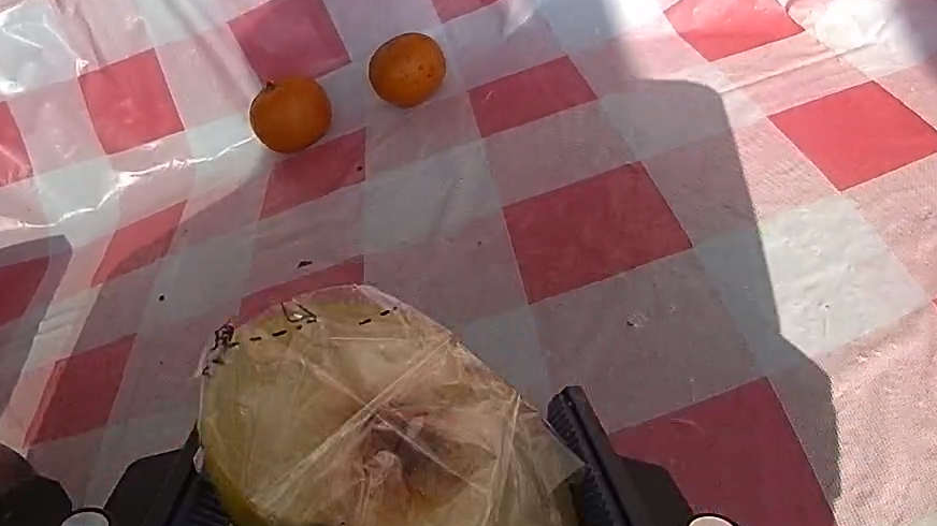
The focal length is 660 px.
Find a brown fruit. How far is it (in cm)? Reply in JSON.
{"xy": [409, 66], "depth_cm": 33.4}
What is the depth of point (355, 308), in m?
0.11
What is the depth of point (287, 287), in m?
0.27
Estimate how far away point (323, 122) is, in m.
0.36
